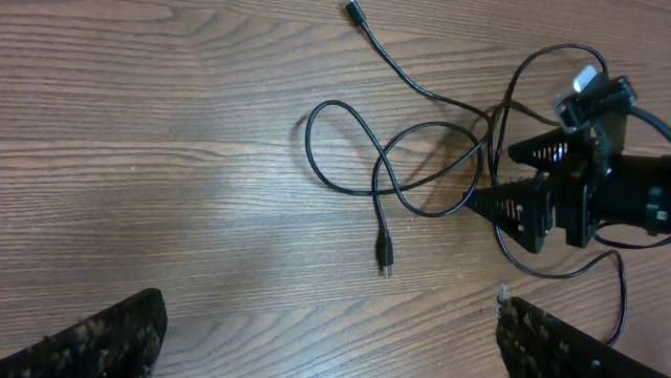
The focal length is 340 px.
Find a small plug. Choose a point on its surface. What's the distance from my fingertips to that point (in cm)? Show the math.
Where the fingertips would meet: pixel (333, 310), depth ≈ 9.5 cm
Small plug: pixel (385, 247), depth ≈ 35.3 cm
Forward = object depth - fingertip depth = 35.3 - 9.5 = 25.8 cm
Right of the fingertips ≈ 5.1 cm
Down from the fingertips ≈ 2.6 cm
Total distance = √(forward² + right² + down²) = √(25.8² + 5.1² + 2.6²) = 26.4 cm
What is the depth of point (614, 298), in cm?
45.7
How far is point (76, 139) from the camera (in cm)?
28.0
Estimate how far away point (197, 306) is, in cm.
30.3
